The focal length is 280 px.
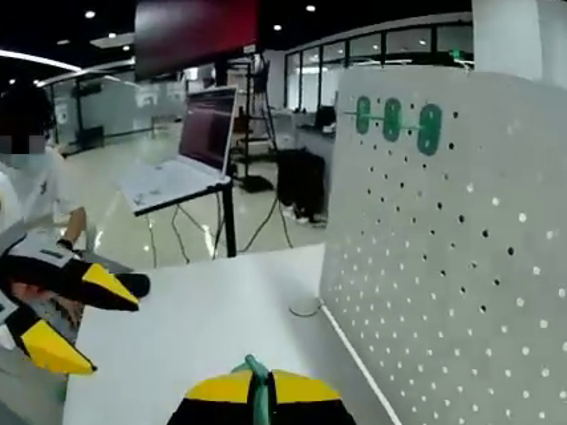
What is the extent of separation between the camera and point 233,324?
41.2 centimetres

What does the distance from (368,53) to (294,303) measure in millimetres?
4749

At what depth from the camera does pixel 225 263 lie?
56.7 centimetres

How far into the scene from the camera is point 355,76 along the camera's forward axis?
0.982ft

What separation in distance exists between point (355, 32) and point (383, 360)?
514.5 centimetres

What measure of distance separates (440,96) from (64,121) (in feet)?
23.70

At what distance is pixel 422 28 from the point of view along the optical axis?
296.5cm

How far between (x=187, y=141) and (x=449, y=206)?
32.52 inches

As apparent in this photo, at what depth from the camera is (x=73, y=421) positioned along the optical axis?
0.662 feet

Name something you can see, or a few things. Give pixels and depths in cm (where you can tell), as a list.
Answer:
- green hook (259,407)
- person (29,185)
- plate (430,129): 21.1 cm
- stand (229,218): 91.4 cm

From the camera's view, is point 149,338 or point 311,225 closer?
point 149,338

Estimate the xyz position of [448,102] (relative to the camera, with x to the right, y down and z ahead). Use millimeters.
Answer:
(133, -91, 186)

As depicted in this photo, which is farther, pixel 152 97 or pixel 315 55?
pixel 152 97

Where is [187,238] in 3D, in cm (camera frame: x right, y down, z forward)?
(-84.9, 22.3, 239.2)

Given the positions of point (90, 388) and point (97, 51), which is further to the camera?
point (97, 51)

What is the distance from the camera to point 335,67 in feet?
15.11

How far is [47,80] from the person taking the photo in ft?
14.18

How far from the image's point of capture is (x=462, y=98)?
171 mm
